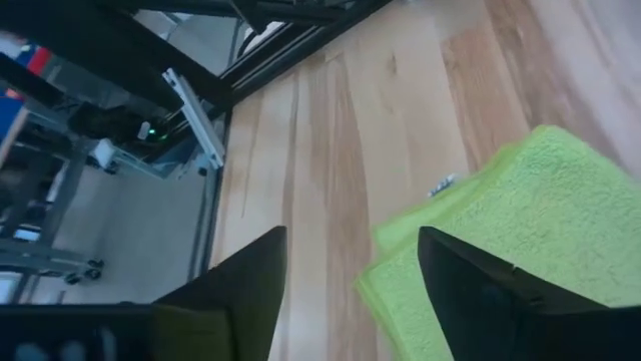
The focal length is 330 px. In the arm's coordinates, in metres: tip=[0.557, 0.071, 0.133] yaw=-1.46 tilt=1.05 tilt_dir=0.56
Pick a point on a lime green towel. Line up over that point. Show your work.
Lime green towel: at (546, 209)
Spot straight below the gripper: (471, 303)
Error right in the picture ~ 0.057 m
Error up in the picture ~ 0.047 m
Picture right, in the arm's axes = (cos(yaw), sin(yaw)) = (cos(-1.46), sin(-1.46)) = (0.111, -0.994)
Picture up, in the arm's axes = (-sin(yaw), cos(yaw)) = (0.994, 0.111)
Move = error right * picture right + error up * picture up = 0.057 * (0.111, -0.994) + 0.047 * (0.994, 0.111) = (0.053, -0.051) m
Target = tip + move = (0.557, 0.071) + (0.053, -0.051) = (0.610, 0.020) m
Length of the move = sqrt(0.053**2 + (-0.051)**2) = 0.074 m
Lined up already (within 0.02 m)? 0.074 >= 0.02, so no
